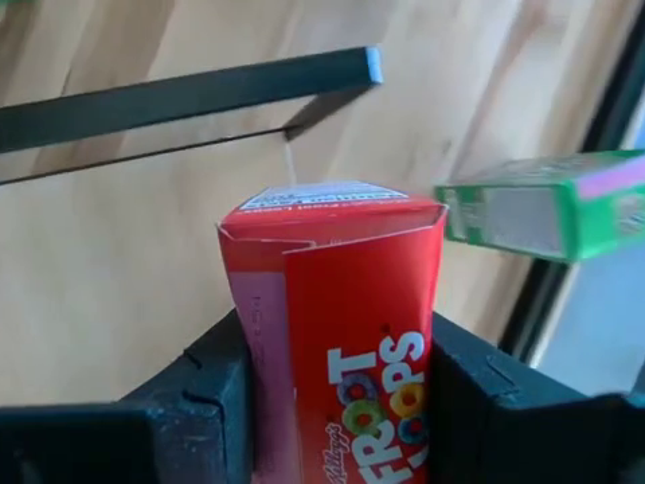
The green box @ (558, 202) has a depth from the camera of 9 in.
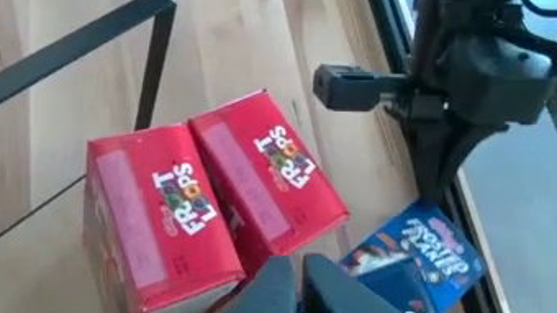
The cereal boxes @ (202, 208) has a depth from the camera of 8 in.
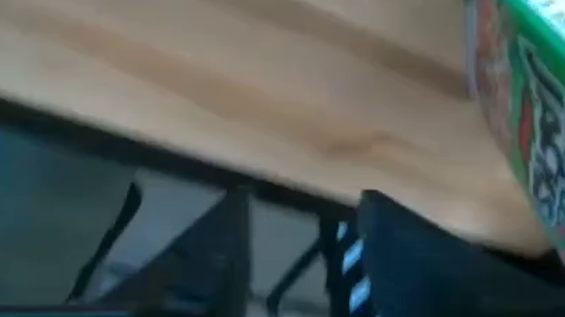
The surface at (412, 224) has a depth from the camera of 3 in.
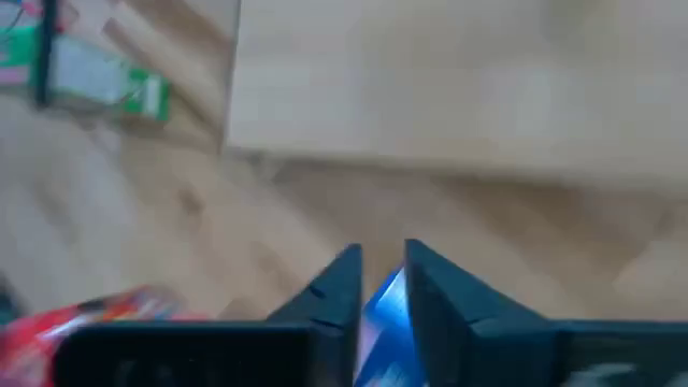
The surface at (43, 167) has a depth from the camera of 16 in.
